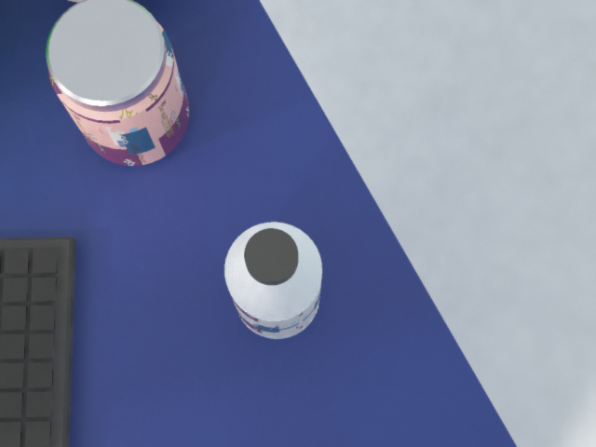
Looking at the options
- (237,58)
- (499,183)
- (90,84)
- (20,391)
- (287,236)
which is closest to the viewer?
(287,236)

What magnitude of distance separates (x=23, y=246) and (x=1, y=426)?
0.396 ft

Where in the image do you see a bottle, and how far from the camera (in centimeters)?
[275, 279], 56.2 centimeters

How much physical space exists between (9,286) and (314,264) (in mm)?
221

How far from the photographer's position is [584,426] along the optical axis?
1.322 m

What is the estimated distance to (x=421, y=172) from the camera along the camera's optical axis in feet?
4.603

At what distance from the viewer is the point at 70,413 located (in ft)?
2.234

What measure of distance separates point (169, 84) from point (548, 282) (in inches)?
33.66

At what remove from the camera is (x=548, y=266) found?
137.2cm

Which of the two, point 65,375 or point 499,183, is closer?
point 65,375

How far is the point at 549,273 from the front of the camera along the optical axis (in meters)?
1.369

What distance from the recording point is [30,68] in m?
0.741

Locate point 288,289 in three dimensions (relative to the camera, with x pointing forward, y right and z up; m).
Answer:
(0.584, -0.006, -0.037)

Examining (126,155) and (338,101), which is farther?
(338,101)

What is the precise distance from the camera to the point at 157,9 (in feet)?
2.466

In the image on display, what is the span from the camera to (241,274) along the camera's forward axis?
0.588 meters

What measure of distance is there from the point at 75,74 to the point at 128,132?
56 mm

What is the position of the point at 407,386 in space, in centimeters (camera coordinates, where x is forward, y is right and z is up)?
(68.6, 7.3, -10.9)
